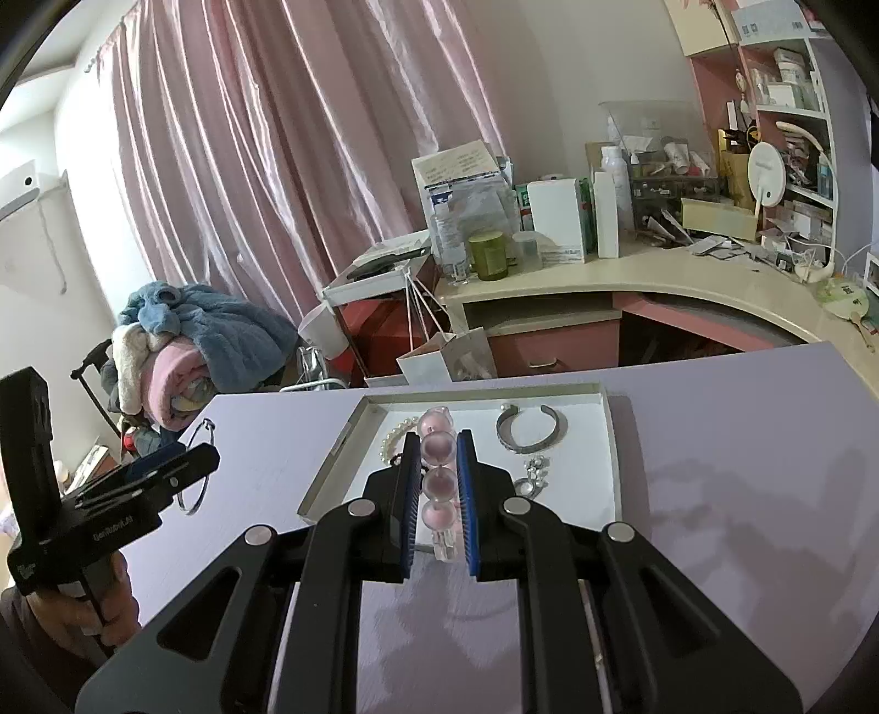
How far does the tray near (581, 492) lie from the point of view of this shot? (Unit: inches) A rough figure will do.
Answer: 10 in
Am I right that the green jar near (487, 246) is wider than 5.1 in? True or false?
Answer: False
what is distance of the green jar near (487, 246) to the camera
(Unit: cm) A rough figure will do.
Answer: 68 cm
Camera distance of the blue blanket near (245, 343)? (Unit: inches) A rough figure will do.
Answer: 40 in
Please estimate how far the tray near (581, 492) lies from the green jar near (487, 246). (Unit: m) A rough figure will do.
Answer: 0.54 m
